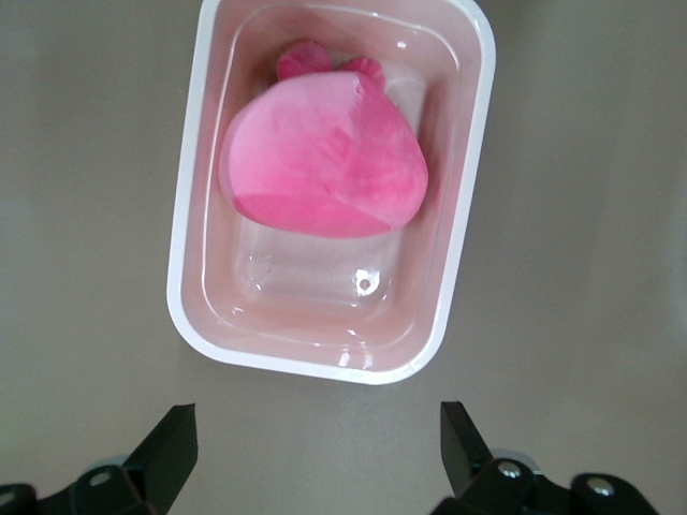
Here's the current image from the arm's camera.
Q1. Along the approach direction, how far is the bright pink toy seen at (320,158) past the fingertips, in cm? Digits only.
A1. 19.0

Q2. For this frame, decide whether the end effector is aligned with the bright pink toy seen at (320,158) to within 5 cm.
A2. No.

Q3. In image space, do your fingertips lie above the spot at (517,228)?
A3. No.

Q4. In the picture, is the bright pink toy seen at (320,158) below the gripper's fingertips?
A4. No.

